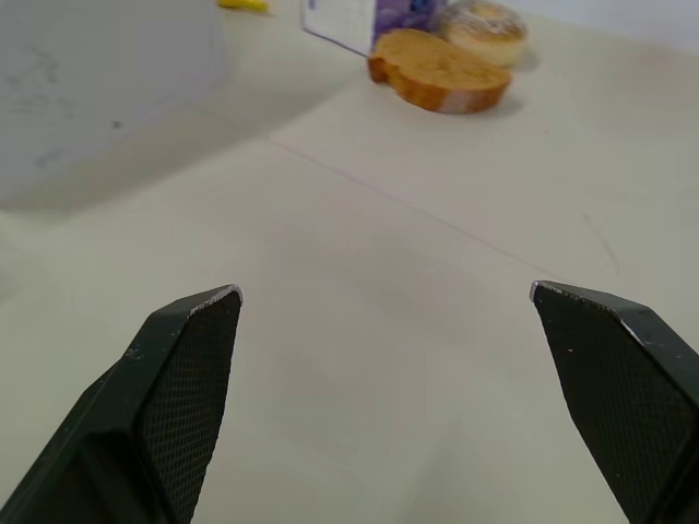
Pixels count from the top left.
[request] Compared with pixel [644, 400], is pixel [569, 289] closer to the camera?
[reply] No
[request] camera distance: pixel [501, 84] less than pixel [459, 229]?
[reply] No
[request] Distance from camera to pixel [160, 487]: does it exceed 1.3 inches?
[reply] Yes
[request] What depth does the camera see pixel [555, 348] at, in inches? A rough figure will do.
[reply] ~4 inches
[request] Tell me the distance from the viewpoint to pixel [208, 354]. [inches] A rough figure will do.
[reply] ~3 inches
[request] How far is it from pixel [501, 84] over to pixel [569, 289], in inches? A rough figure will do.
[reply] ~12 inches
